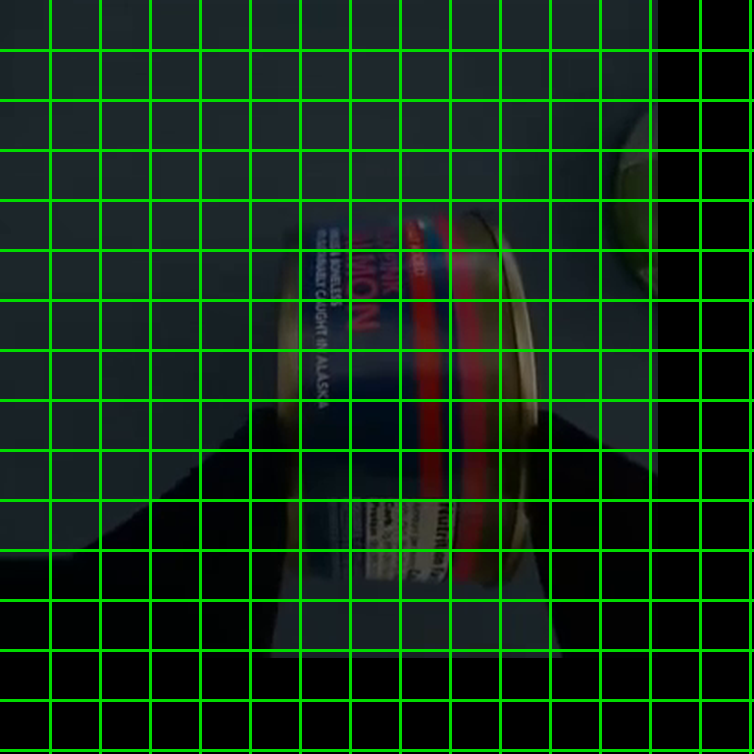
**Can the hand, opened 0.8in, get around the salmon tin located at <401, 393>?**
No

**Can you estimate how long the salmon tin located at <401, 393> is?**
My estimate is 2.6in.

